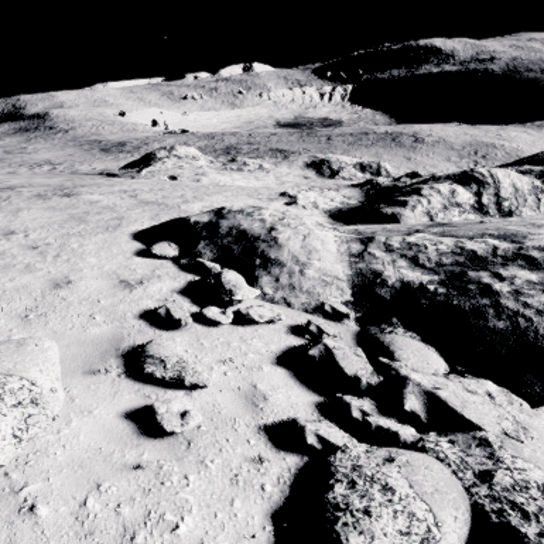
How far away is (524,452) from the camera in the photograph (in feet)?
15.6

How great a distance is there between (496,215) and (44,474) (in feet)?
68.2

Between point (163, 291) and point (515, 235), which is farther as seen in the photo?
point (515, 235)

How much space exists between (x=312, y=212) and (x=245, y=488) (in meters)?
18.4

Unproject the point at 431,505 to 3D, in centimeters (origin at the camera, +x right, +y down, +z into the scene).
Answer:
(139, 205, 384)

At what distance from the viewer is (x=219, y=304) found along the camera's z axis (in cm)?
763

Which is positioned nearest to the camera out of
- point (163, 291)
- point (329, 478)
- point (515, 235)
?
point (329, 478)

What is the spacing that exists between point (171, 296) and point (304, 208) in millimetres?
14982

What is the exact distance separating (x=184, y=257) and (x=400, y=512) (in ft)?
23.1

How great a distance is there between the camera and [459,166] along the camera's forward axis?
42856 mm

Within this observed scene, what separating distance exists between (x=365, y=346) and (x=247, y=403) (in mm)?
3015

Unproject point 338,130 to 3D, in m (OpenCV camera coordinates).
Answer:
(8.94, -19.23, 67.48)

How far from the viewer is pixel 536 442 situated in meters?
5.01

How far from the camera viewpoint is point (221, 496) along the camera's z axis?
3.70 metres

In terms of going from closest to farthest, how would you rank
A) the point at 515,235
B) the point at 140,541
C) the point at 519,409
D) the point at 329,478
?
the point at 140,541 < the point at 329,478 < the point at 519,409 < the point at 515,235

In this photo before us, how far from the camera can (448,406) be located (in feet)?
17.3

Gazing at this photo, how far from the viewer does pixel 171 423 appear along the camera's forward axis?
430 centimetres

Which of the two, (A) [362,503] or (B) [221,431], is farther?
(B) [221,431]

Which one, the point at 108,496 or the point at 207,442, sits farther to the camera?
the point at 207,442

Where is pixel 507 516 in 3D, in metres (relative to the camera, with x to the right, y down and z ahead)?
(2.03, 2.13, 3.84)

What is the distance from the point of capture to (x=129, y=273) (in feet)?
27.4

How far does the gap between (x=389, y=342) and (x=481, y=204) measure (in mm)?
15371

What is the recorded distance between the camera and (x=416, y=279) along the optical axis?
9.22 meters
